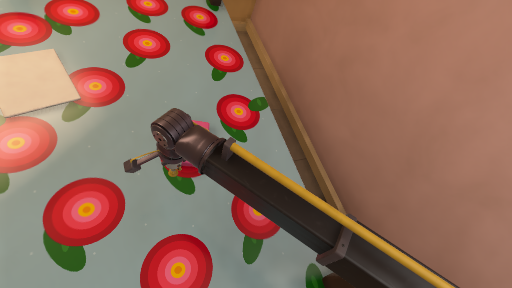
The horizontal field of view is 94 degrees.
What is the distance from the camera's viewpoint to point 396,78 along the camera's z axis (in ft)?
3.962

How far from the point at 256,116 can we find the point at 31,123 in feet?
2.337

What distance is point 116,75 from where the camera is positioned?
34.12 inches

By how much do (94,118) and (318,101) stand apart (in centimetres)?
139.1

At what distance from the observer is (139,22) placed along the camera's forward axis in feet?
3.418

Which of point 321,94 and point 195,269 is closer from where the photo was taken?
point 195,269

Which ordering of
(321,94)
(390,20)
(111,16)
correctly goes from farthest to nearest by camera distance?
(321,94) > (390,20) > (111,16)

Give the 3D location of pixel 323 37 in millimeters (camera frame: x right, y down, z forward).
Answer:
(453, -714, 1611)

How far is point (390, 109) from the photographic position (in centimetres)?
125.8

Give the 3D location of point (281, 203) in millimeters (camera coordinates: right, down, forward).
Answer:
(44, 102, 412)

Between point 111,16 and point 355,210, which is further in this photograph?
point 355,210

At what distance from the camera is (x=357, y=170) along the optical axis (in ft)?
4.934

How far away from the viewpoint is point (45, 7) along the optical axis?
3.020 ft

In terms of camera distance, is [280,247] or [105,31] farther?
[105,31]

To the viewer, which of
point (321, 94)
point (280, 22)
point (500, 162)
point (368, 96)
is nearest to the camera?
point (500, 162)

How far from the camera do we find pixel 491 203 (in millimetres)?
939

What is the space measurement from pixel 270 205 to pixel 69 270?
514 millimetres

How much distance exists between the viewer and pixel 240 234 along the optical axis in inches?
28.37

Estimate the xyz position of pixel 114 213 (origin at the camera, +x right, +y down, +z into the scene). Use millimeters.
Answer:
(-379, 186, 643)

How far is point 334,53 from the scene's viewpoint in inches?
60.81

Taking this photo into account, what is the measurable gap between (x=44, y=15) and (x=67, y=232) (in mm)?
832

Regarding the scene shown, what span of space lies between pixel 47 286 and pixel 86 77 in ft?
2.063

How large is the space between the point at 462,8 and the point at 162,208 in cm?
131.5
